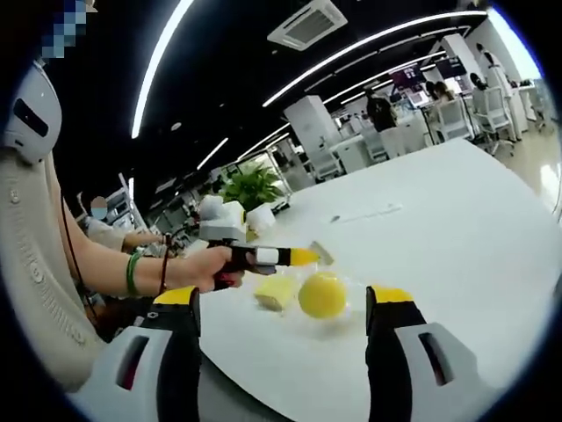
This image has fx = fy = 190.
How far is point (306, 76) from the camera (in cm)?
347.2
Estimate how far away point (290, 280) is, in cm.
40.8
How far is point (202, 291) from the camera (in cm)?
24.0
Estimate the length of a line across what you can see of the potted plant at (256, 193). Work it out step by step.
Actual size ≈ 26.9 cm
Endpoints: (236, 173), (271, 209)
Size in the image = √((271 - 236)² + (209 - 173)²) = 50 px
